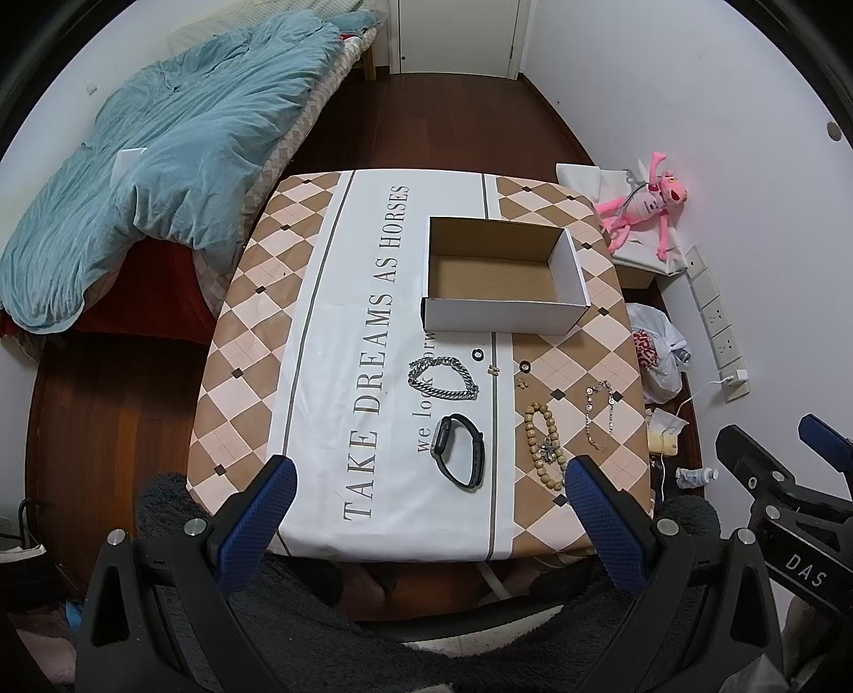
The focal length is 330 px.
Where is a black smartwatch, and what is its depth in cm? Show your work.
Pixel: (442, 434)
Endpoints: (457, 413), (457, 485)
Size in pixels = 485 − 413 = 72 px
True size ≈ 7.5 cm
Depth = focal length × true size ÷ size in pixels = 330 × 7.5 ÷ 72 = 34.4 cm
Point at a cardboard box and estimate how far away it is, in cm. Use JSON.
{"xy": [493, 275], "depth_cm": 41.0}
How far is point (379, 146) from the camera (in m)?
1.225
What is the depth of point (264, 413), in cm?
33.6
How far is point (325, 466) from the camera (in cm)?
31.7
